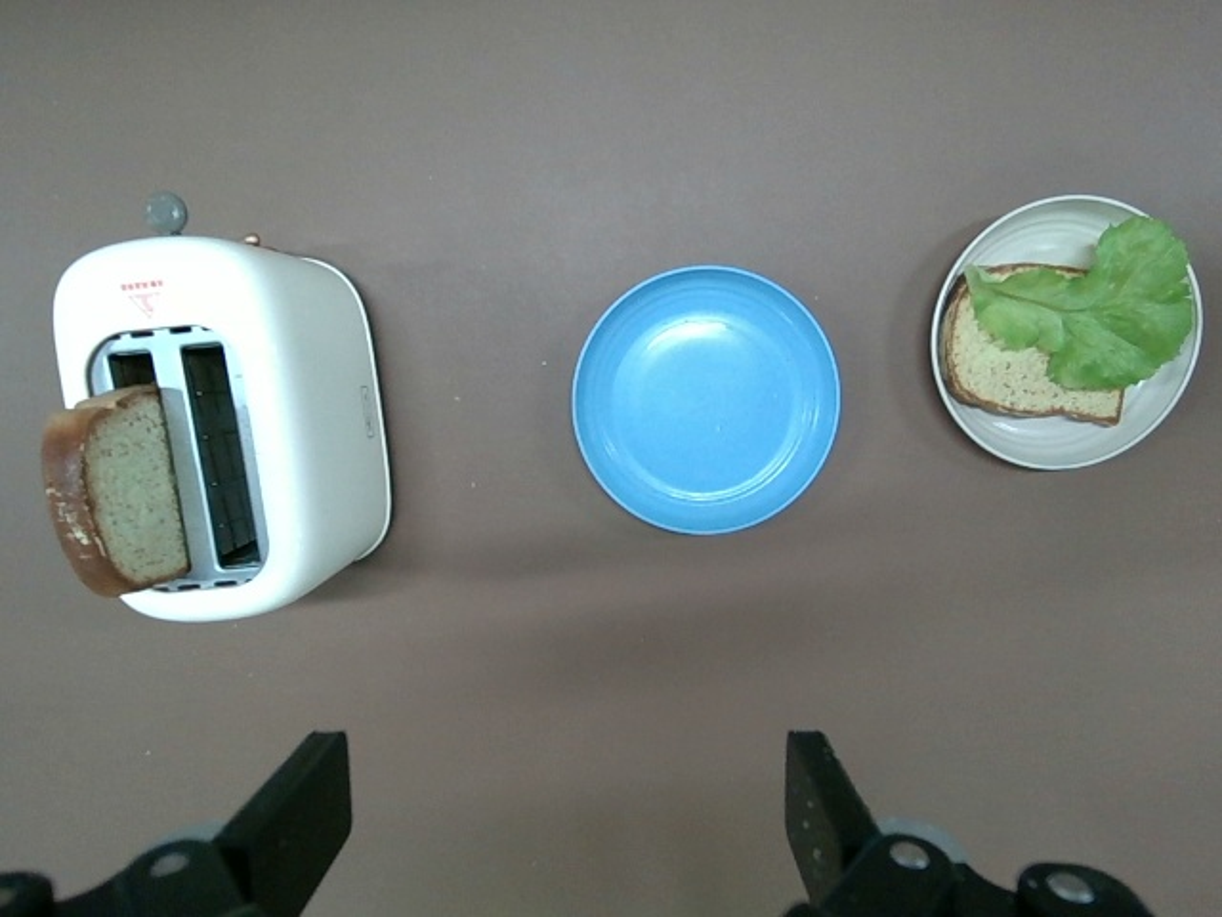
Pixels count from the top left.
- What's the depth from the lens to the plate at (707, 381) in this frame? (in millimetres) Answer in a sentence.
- The camera is separated from the plate at (707, 381) by 564 millimetres.
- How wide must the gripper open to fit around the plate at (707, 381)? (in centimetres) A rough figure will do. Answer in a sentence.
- In reality, the plate at (707, 381) is 20 centimetres wide.
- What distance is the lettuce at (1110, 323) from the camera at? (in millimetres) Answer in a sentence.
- The depth of the lettuce at (1110, 323) is 536 millimetres.
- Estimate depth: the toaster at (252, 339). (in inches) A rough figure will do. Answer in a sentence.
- From the lens, the toaster at (252, 339) is about 16 inches away.
